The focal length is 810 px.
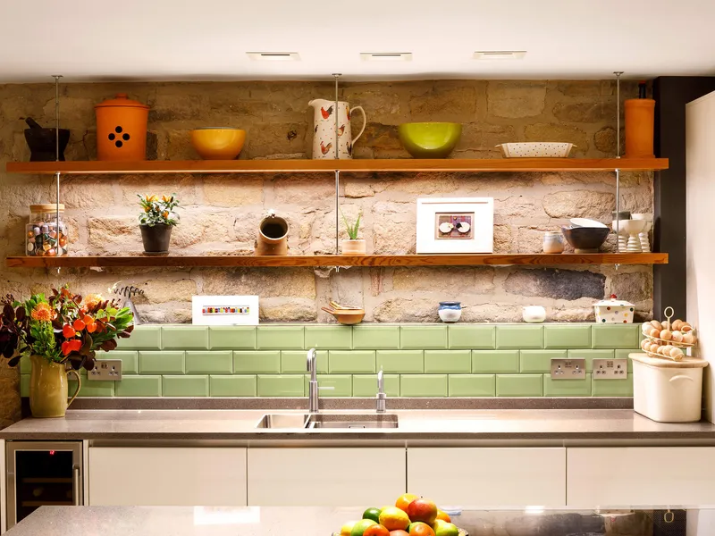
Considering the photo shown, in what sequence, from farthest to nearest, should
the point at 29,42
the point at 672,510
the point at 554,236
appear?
the point at 554,236 → the point at 29,42 → the point at 672,510

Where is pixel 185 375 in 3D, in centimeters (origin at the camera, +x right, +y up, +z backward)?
(-85, -54, -400)

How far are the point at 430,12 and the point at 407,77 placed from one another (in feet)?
3.67

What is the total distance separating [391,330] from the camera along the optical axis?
13.0ft

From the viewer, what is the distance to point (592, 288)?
4.05 meters

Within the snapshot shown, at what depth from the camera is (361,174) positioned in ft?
13.3

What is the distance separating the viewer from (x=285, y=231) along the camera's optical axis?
3.92 m

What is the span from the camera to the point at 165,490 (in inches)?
138

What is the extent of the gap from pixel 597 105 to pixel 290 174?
1.58m

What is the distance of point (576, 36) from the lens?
318 cm

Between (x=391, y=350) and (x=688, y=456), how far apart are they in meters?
1.42

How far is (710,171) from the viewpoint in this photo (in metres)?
3.64

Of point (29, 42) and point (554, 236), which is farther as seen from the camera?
point (554, 236)

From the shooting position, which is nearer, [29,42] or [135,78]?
[29,42]

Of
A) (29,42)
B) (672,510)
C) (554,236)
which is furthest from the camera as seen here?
(554,236)

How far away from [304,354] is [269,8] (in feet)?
5.85

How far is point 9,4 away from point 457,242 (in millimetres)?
2197

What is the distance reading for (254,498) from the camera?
11.4ft

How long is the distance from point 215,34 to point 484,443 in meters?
2.03

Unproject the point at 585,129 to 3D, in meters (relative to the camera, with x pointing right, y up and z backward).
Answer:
(1.15, 0.70, -4.05)

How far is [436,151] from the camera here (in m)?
3.87

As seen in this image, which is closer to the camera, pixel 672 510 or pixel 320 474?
pixel 672 510

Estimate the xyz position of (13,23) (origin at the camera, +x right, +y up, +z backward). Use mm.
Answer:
(-1263, 899, -2963)
